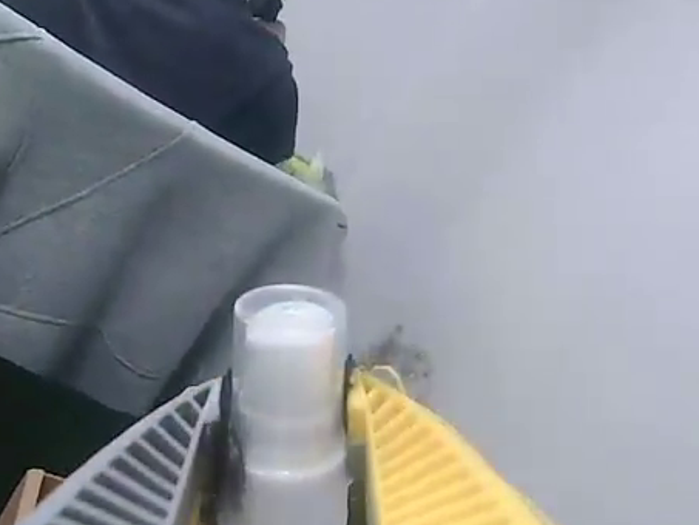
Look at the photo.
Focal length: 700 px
Please report the distance between the lens and the spot at pixel (327, 36). Answer: 153.7 centimetres
Using depth, how far is the spot at pixel (28, 162) from the spot at pixel (232, 159)? Answer: 17.1 centimetres
Which one's further back, the spot at pixel (536, 20) or the spot at pixel (676, 27)? Answer: the spot at pixel (536, 20)
Where along the depth axis is the spot at pixel (28, 162), counting from the camera? Answer: 57.7 centimetres
Tell me which of the spot at pixel (357, 30) and the spot at pixel (232, 159) sits nearer to the lens. Answer: the spot at pixel (232, 159)
Please tell me the depth of the spot at pixel (33, 295) as seen from the camera. Answer: 61.3 centimetres
